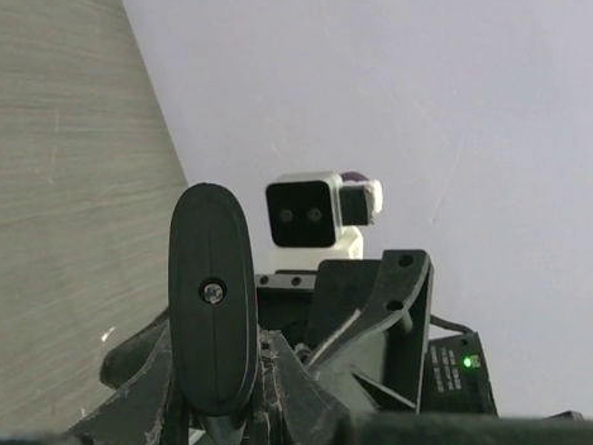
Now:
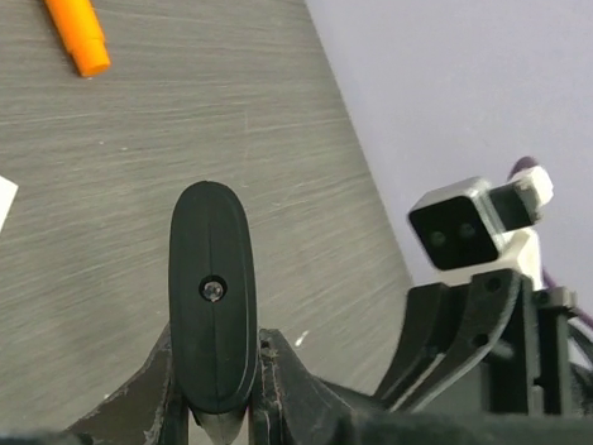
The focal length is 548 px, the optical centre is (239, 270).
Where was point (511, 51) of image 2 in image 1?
[307, 81]
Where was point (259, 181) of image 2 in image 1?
[68, 178]
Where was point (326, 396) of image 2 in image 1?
on the gripper
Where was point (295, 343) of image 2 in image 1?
[100, 338]
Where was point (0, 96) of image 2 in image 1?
out of view
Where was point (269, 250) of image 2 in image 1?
[76, 247]
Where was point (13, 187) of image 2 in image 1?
out of view
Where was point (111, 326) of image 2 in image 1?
out of view
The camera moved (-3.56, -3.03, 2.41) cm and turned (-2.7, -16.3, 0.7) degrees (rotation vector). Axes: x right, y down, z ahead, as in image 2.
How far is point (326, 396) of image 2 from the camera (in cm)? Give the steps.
In image 1: it moves with the camera, so can't triangulate
Depth ≈ 9.2 cm
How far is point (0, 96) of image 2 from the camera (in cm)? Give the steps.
In image 1: out of view, so can't triangulate
Depth ≈ 39.2 cm
